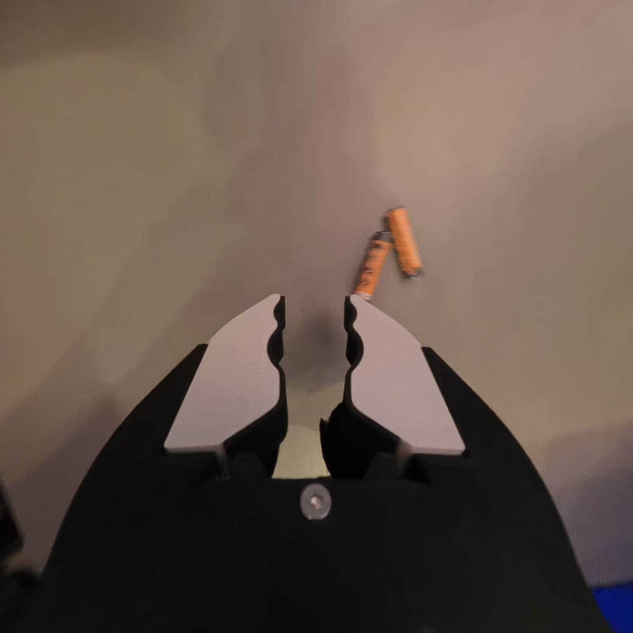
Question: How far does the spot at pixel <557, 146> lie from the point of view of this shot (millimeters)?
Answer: 157

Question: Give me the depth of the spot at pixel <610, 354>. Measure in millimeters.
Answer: 172

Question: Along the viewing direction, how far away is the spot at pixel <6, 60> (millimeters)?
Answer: 156

